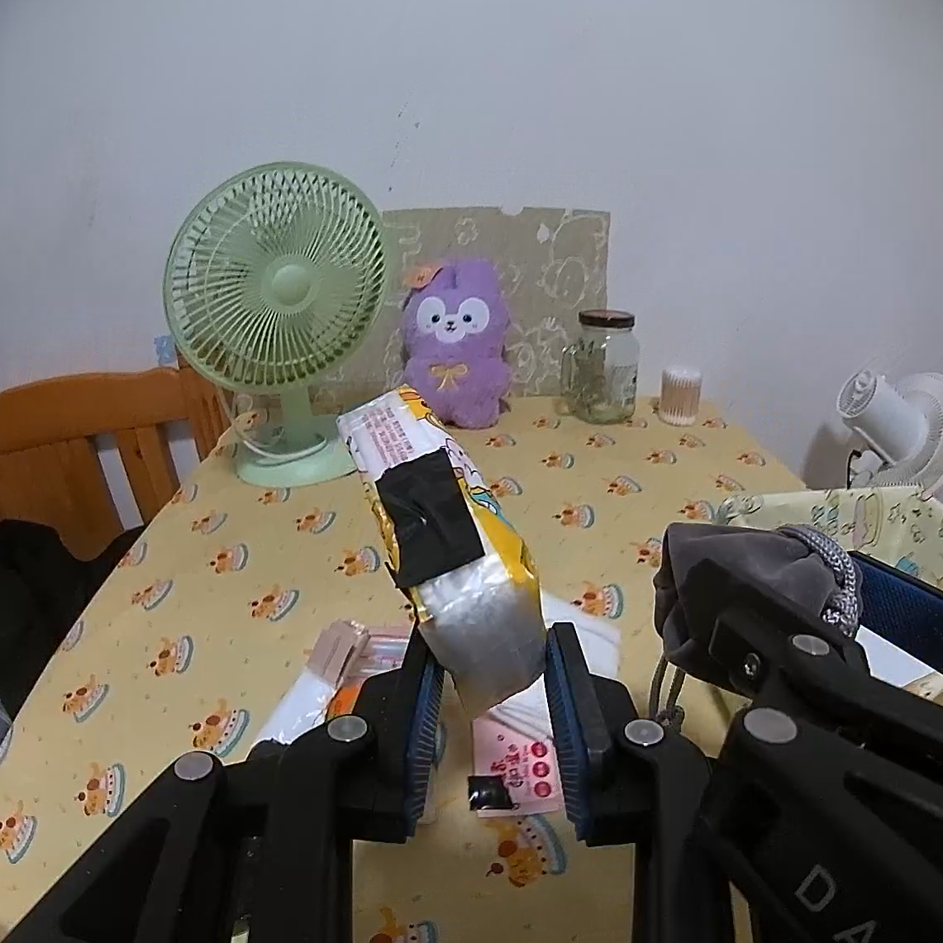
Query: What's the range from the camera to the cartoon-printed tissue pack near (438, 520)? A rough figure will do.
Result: About 0.10 m
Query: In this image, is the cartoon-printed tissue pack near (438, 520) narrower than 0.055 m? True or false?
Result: True
